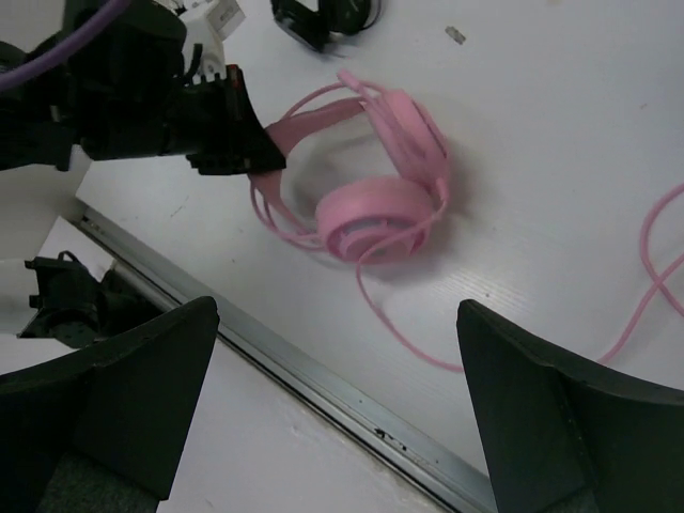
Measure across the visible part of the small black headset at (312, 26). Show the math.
Physical span ≈ 11.1 cm
Opposite edges: (280, 26), (370, 26)
Span in the image = 370 - 280 = 90 px
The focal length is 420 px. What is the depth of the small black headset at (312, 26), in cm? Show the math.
Distance = focal length * physical span / span in the image = 420 * 11.1 / 90 = 51.8 cm
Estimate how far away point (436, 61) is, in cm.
46.3
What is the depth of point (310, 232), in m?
0.478
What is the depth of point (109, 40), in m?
0.270
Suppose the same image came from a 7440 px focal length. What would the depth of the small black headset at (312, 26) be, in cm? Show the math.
Distance = focal length * physical span / span in the image = 7440 * 11.1 / 90 = 917.6 cm
